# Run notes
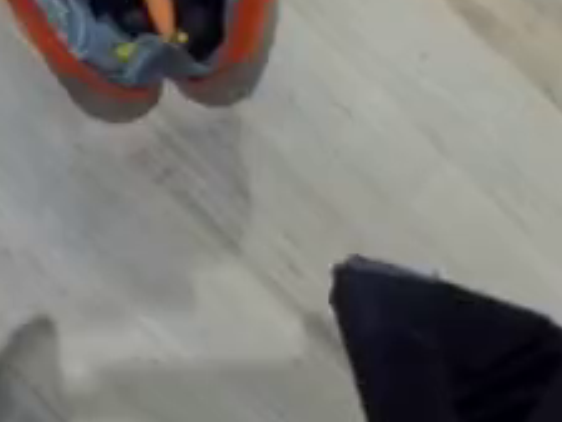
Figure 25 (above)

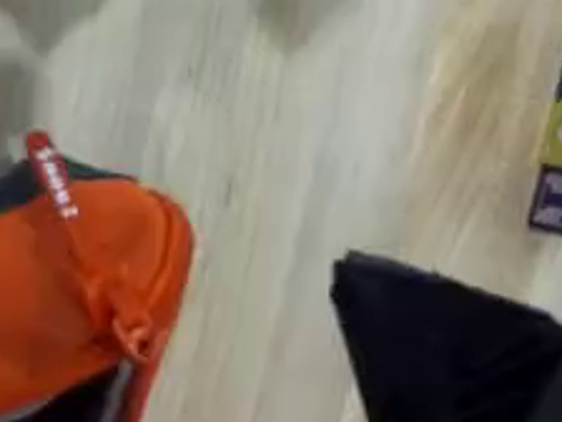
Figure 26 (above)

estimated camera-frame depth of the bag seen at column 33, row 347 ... 23.9 centimeters
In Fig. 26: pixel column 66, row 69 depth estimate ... 31.9 centimeters
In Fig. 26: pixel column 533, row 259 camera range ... 45.7 centimeters
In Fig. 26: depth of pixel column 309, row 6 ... 36.9 centimeters
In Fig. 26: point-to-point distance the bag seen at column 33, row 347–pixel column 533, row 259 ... 28.5 centimeters
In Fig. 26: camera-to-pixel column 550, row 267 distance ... 46.5 centimeters
